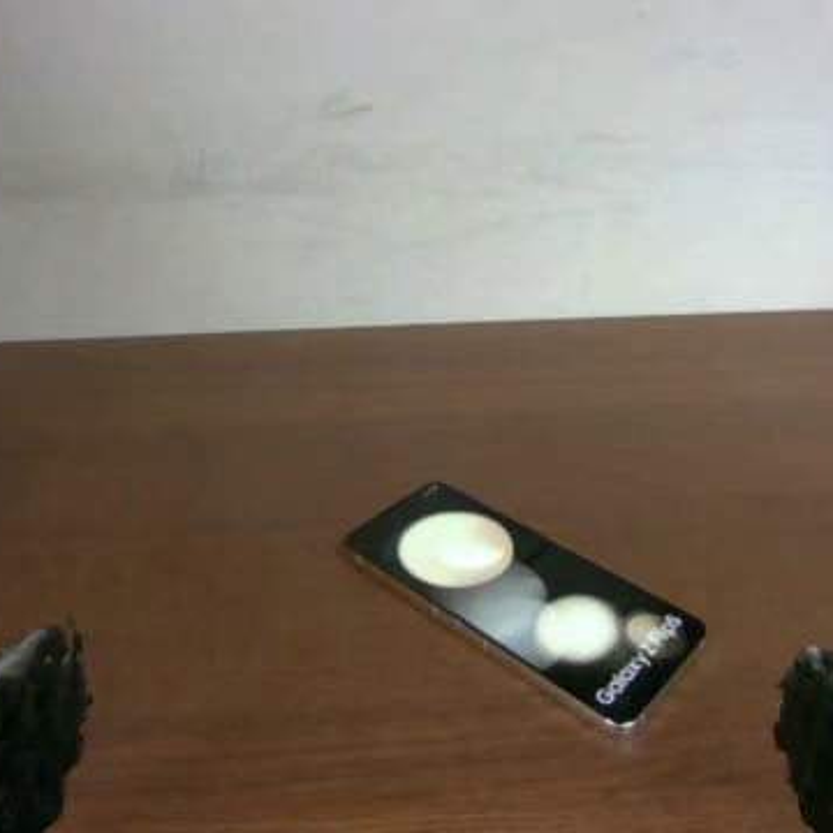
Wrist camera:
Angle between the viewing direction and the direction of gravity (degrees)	60
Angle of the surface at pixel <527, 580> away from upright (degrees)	89
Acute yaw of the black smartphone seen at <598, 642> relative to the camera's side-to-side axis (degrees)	46
